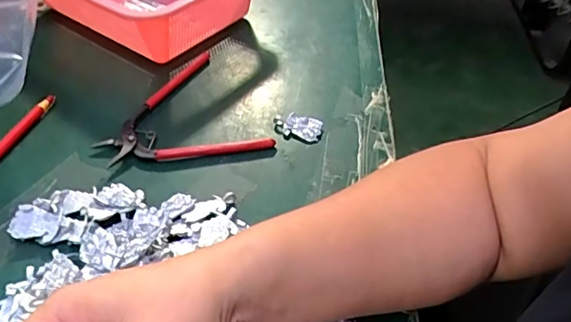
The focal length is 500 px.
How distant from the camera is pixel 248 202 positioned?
38.8 centimetres

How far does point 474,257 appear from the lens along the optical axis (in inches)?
11.79

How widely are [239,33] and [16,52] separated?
241 millimetres

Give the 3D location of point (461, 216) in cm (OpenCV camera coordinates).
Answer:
(10.5, 3.3, 30.0)

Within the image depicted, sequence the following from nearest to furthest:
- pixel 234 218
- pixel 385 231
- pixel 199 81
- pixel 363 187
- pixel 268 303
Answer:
pixel 268 303 < pixel 385 231 < pixel 363 187 < pixel 234 218 < pixel 199 81

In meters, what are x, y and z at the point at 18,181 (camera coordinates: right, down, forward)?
(-0.217, 0.017, 0.409)

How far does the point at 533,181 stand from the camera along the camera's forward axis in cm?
28.0

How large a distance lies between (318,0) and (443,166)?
0.368m

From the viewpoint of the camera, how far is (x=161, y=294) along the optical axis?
0.687ft

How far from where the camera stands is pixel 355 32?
22.33 inches

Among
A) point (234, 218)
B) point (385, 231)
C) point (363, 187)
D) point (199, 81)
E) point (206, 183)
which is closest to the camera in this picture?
point (385, 231)

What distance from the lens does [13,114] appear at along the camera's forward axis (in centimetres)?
46.4

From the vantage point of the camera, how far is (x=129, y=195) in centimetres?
38.0

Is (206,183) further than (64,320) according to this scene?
Yes

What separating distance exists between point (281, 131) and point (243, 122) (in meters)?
0.037

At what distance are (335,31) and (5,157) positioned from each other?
1.159ft

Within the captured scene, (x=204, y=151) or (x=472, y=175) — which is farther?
(x=204, y=151)

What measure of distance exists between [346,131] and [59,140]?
0.833ft

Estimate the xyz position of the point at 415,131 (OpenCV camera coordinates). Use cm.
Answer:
(46.4, -10.4, 178.9)

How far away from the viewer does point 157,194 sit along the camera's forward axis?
403mm

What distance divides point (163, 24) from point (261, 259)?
30.1 cm

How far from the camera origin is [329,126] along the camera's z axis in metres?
0.453

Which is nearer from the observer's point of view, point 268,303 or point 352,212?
point 268,303
